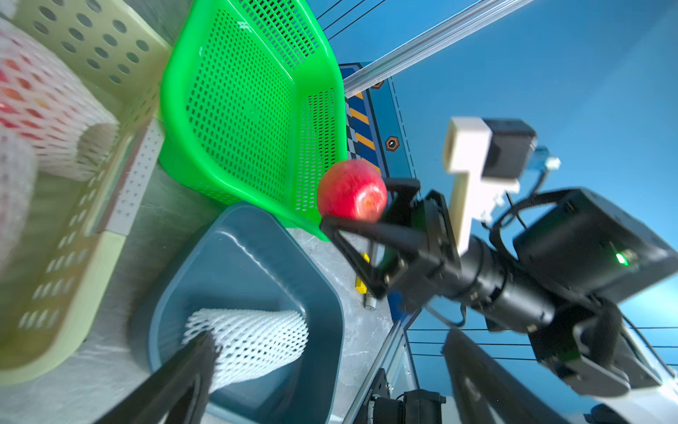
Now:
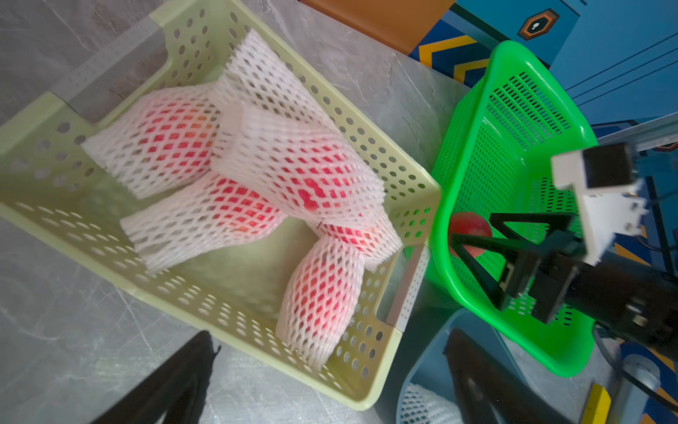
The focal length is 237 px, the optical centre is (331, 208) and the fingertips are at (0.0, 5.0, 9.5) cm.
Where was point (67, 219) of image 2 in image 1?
out of view
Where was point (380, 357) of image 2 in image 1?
[77, 283]
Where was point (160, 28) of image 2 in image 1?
out of view
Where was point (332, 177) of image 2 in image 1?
out of view
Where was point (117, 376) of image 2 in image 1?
out of view
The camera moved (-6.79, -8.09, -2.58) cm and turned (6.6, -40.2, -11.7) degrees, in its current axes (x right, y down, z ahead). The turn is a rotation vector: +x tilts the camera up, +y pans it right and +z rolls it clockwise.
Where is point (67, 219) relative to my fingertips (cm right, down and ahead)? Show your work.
Same point in image 1: out of view, so can't triangulate
Estimated depth: about 16.4 cm
Right of the camera = (x - centre x) * depth / focal length = (67 - 331) * 16.4 / 237 = -18.3 cm
Down from the camera = (y - centre y) * depth / focal length = (219 - 208) * 16.4 / 237 = 0.8 cm
From the fingertips = (right, down, depth) - fingertips = (-18.3, 0.8, 16.4) - (0.0, 5.0, 9.5) = (-18.3, -4.2, 6.9) cm
If I closed now, would that point be between the fingertips? no
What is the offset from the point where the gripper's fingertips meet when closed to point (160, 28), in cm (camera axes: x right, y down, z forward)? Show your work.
Same point in image 1: out of view, so can't triangulate
Estimated depth: about 17.4 cm
Right of the camera: about -12.6 cm
Down from the camera: about -12.4 cm
From the fingertips = (right, down, depth) - fingertips = (-12.6, -12.4, 17.4) - (0.0, 5.0, 9.5) = (-12.6, -17.4, 7.9) cm
If I closed now, would that point be between the fingertips? no
